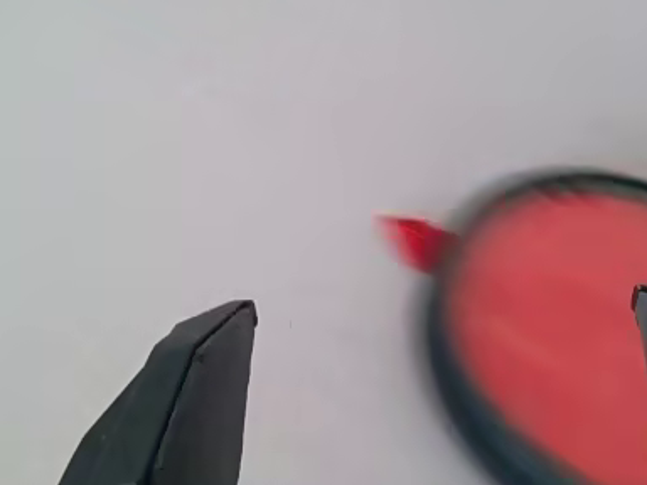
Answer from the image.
[request] Compared with the surface at (x=572, y=202), is the surface at (x=194, y=450) closer to the camera? Write 1 for yes and 0 for no.
[reply] 1
[request] What depth would a depth sensor at the camera report for the surface at (x=169, y=376)? Tell me briefly.
[reply] Somewhere near 0.094 m.
[request] Which is at less depth: the surface at (x=164, y=450) or the surface at (x=214, y=362)? Tell me briefly.
[reply] The surface at (x=164, y=450) is nearer the lens.
[request] What depth would a depth sensor at the camera report for the surface at (x=587, y=253)? Tell me briefly.
[reply] About 0.277 m from the camera.
